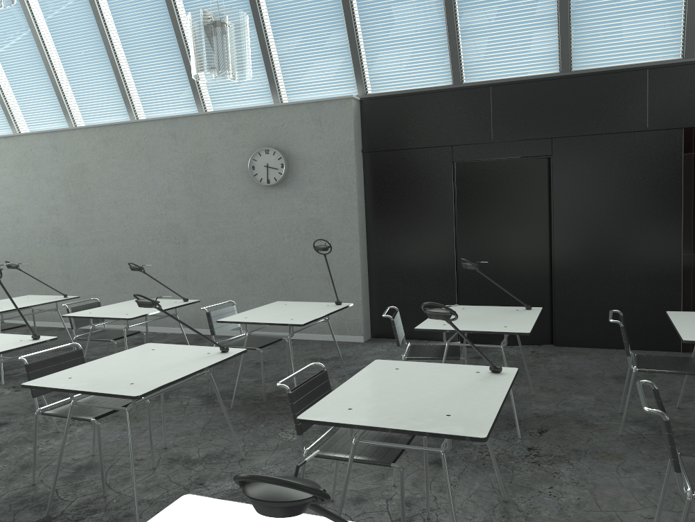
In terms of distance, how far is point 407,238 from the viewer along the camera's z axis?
20.8 ft

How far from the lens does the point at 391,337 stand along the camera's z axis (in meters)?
6.56

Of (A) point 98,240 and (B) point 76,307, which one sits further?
(A) point 98,240

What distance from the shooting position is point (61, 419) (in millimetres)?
4379

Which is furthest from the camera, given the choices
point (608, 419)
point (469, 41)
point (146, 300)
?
point (469, 41)

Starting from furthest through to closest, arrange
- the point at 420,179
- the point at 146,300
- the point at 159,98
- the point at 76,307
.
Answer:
the point at 159,98 → the point at 420,179 → the point at 76,307 → the point at 146,300

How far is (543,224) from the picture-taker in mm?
5874

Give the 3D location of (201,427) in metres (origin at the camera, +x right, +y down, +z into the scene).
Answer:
(-0.97, 1.11, 4.11)

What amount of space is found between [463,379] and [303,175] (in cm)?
416

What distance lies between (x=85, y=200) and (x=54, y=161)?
2.25 ft

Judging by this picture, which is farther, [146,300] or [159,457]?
[159,457]

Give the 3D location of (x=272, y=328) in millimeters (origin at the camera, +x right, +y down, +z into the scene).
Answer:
(-833, 748, 6839)

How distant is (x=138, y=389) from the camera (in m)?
2.75

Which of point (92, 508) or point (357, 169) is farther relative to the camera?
point (357, 169)

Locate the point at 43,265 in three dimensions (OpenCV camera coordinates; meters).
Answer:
(-3.97, 0.06, 8.02)

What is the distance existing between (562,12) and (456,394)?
168 inches

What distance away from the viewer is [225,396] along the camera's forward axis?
4.78 meters

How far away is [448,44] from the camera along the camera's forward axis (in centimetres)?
591

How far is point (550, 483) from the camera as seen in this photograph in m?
3.12

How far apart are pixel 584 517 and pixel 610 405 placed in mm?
1621

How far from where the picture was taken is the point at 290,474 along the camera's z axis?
11.0 feet

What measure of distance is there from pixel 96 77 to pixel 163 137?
125 centimetres

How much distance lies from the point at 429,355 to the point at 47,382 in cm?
231
